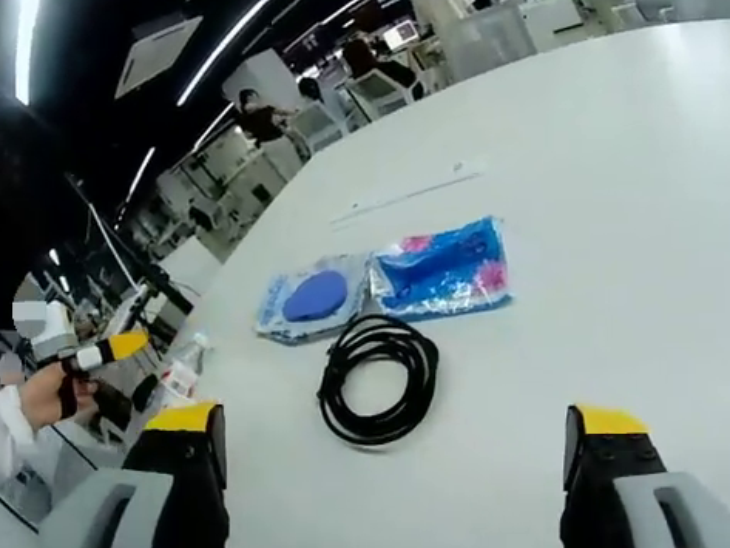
Operator: distance from camera to the spot at pixel column 267, row 531 (cm)?
Robot: Approximately 21.1 cm.
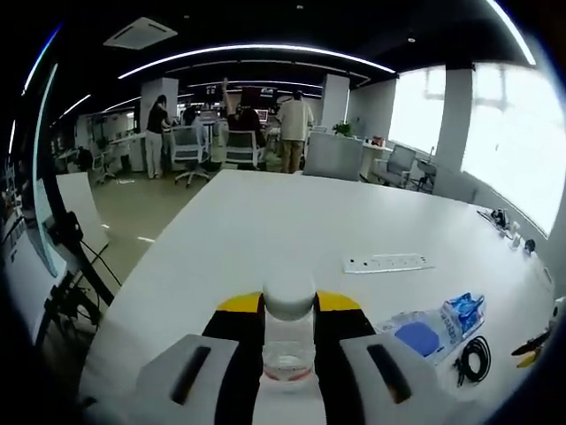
Operator: distance from camera to the spot at pixel column 300, row 230 (cm)?
Robot: Approximately 48.7 cm.
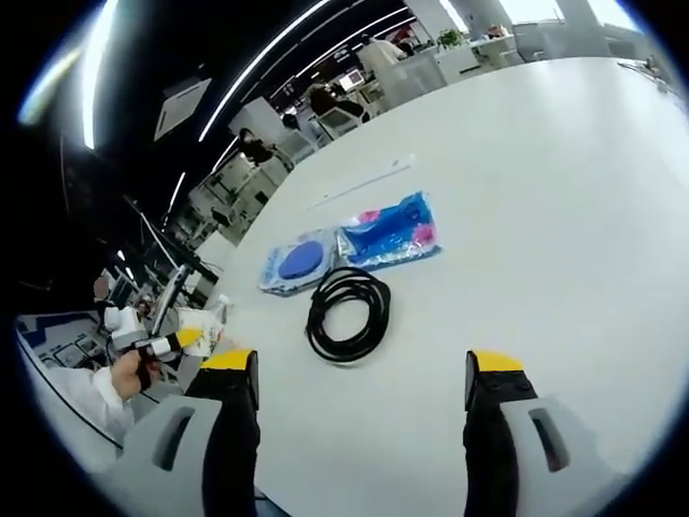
Operator: distance from camera to the spot at pixel column 201, row 332 (cm)?
Robot: Approximately 30.1 cm.
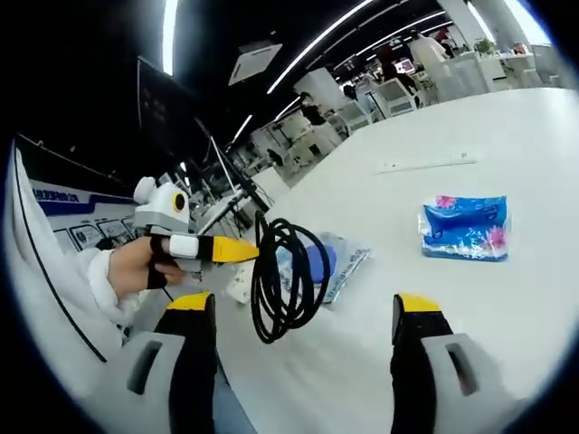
Operator: distance from camera to the spot at pixel column 249, row 58 (cm)?
Robot: Approximately 229.0 cm.
